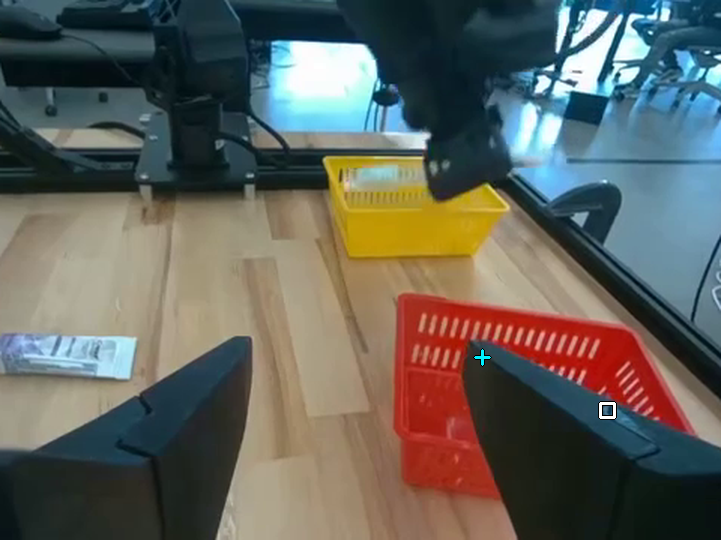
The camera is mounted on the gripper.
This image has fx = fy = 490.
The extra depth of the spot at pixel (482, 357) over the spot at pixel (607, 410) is 1.0 inches.
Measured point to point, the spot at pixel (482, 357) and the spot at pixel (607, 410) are 1.1 inches apart.
